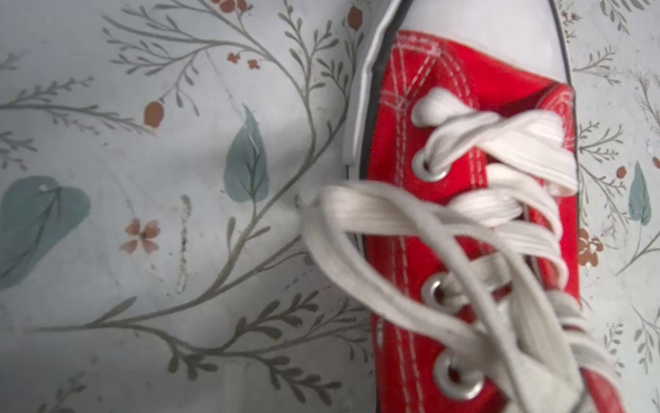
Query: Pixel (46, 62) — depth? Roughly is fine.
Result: ~13 centimeters
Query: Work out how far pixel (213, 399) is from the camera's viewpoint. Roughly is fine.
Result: ~11 centimeters
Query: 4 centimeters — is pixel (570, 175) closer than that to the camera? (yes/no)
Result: no
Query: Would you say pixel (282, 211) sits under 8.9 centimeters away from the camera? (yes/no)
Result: no
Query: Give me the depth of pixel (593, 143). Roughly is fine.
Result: ~17 centimeters
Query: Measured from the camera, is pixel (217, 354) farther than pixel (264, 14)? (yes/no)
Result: no
